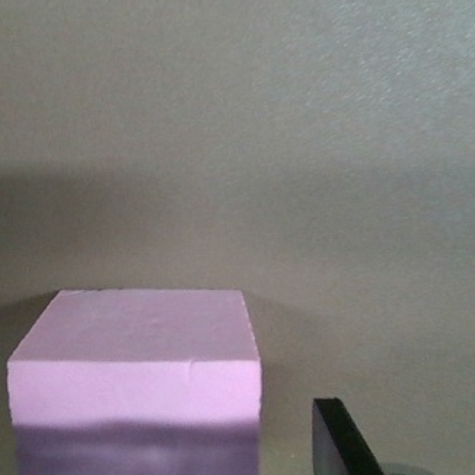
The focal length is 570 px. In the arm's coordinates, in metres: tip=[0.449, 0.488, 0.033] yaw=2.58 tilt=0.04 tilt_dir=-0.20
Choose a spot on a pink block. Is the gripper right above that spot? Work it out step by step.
Pink block: pixel (136, 413)
Spot straight below the gripper: (148, 408)
Offset right in the image ~ 0.000 m
Offset up in the image ~ 0.014 m
Image right, in the arm's axes = (cos(yaw), sin(yaw)) = (cos(2.58), sin(2.58)) = (-0.846, 0.533)
Image up, in the arm's axes = (-sin(yaw), cos(yaw)) = (-0.533, -0.846)
Move = offset right * image right + offset up * image up = 0.000 * (-0.846, 0.533) + 0.014 * (-0.533, -0.846) = (-0.007, -0.012) m
New position = tip + move = (0.449, 0.488) + (-0.007, -0.012) = (0.442, 0.476) m
Distance to move = sqrt((-0.007)**2 + (-0.012)**2) = 0.014 m
Lined up (within 0.02 m)? 0.014 < 0.02, so yes
